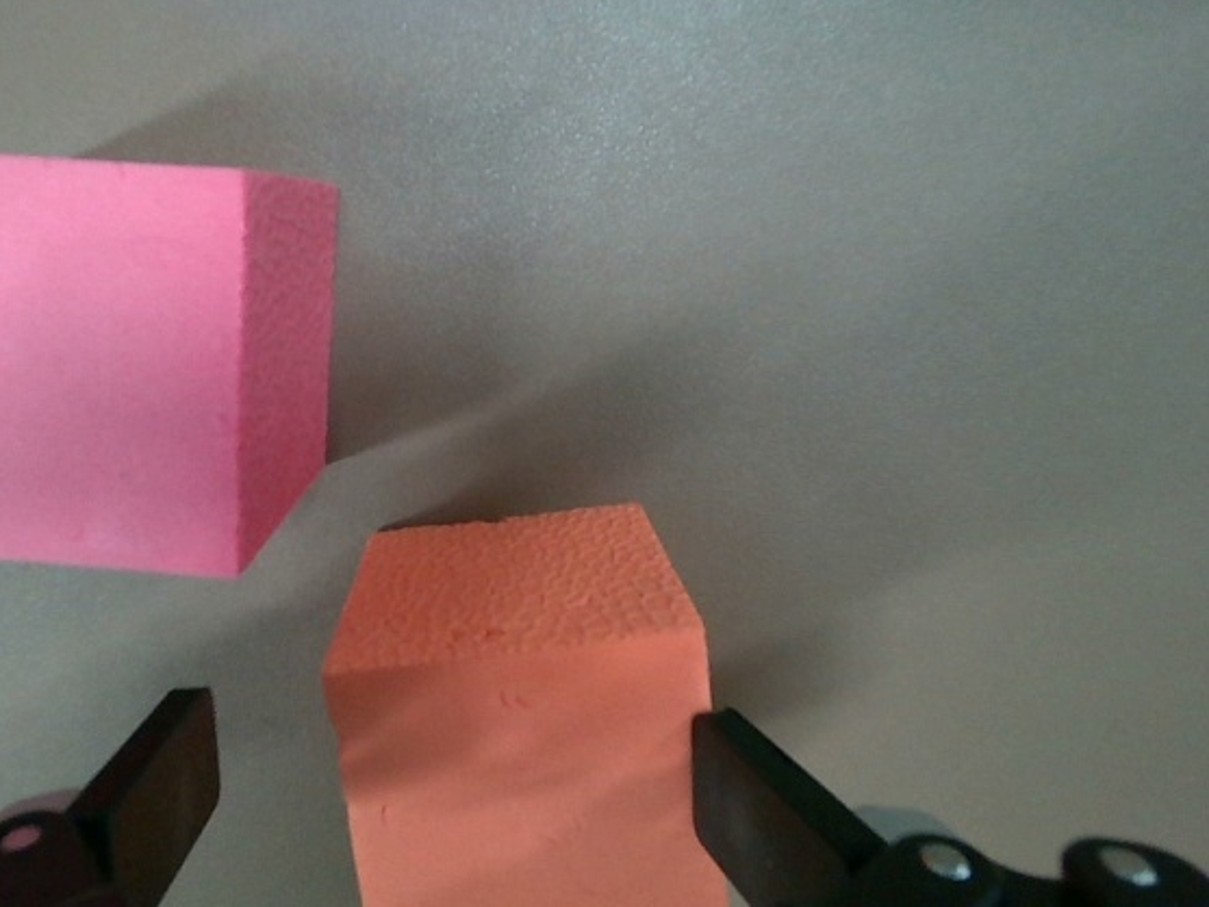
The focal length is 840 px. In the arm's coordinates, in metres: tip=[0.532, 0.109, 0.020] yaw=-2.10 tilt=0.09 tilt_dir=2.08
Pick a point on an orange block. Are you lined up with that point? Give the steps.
Orange block: pixel (517, 691)
Where the gripper would land: (464, 695)
Offset right in the image ≈ 0.012 m
Offset up in the image ≈ 0.020 m
Image right, in the arm's axes = (cos(yaw), sin(yaw)) = (cos(-2.10), sin(-2.10)) = (-0.505, -0.863)
Image up, in the arm's axes = (-sin(yaw), cos(yaw)) = (0.863, -0.505)
Move = offset right * image right + offset up * image up = 0.012 * (-0.505, -0.863) + 0.020 * (0.863, -0.505) = (0.011, -0.020) m
Goal = tip + move = (0.532, 0.109) + (0.011, -0.020) = (0.543, 0.089) m
Length of the move = sqrt(0.011^2 + (-0.020)^2) = 0.023 m
Lined up (within 0.02 m)? 0.023 >= 0.02, so no
